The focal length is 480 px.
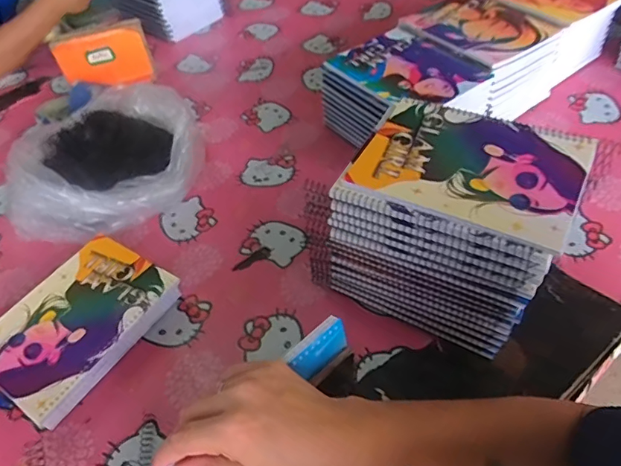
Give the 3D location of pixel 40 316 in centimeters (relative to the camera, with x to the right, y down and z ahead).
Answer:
(-31.1, 9.6, 55.5)

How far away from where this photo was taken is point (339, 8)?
3.622 feet

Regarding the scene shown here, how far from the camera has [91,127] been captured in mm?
747

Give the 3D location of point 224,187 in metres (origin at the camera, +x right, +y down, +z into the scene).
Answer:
(-0.132, -0.070, 0.741)

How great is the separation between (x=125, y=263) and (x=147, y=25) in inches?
27.45

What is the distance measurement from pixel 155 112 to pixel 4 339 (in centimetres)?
34.9

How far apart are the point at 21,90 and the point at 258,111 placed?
20.86 inches

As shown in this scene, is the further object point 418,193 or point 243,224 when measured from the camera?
point 243,224

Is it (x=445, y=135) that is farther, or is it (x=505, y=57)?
(x=505, y=57)

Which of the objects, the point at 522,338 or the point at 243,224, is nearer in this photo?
the point at 522,338

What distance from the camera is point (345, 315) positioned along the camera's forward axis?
56.6cm

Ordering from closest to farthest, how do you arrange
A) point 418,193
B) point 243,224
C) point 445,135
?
point 418,193
point 445,135
point 243,224

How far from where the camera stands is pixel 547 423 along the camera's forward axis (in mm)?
385

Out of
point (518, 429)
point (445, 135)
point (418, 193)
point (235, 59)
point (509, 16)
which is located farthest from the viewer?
point (235, 59)

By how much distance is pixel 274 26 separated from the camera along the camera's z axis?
1088 mm

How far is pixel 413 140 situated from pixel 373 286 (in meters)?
0.165

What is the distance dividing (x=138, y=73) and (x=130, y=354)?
616 mm

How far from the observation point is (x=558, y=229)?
0.402 m

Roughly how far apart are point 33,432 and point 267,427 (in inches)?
13.81

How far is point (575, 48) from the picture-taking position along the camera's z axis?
0.830m

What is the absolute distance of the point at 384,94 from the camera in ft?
2.168

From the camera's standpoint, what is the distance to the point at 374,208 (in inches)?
17.54

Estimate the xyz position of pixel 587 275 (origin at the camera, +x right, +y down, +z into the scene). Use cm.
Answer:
(33.5, 5.1, 58.3)
